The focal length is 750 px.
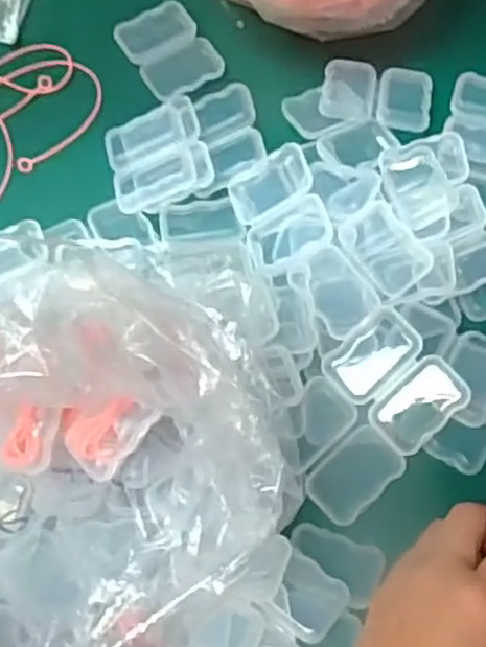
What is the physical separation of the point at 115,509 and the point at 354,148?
300 mm

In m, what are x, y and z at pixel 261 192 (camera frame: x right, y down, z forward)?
(0.013, -0.086, 0.518)

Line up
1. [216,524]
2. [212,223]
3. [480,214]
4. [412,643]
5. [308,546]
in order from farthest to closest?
[212,223] > [480,214] > [308,546] > [216,524] > [412,643]

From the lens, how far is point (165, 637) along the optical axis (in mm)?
383

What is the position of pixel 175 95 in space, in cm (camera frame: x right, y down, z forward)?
(-4.6, -15.6, 54.9)

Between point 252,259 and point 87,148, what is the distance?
0.502 feet

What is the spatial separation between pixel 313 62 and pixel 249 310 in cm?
23.4

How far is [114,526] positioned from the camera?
0.38 metres

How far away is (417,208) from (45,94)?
0.28 metres

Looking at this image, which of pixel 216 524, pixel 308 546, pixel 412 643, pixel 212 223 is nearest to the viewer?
pixel 412 643

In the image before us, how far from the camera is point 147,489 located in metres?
0.39

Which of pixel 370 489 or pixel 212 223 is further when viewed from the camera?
pixel 212 223

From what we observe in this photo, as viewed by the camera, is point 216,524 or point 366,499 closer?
point 216,524

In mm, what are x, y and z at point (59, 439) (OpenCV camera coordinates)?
(-94, 60, 392)

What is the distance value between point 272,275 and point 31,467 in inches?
7.41

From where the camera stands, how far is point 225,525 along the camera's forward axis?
0.37m

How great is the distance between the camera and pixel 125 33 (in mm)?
579

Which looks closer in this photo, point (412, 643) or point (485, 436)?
point (412, 643)

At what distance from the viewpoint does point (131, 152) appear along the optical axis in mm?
532

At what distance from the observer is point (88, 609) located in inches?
14.36

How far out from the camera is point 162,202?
51.4 centimetres

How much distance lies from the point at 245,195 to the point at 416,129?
0.13m

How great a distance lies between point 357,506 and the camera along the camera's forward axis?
0.42m
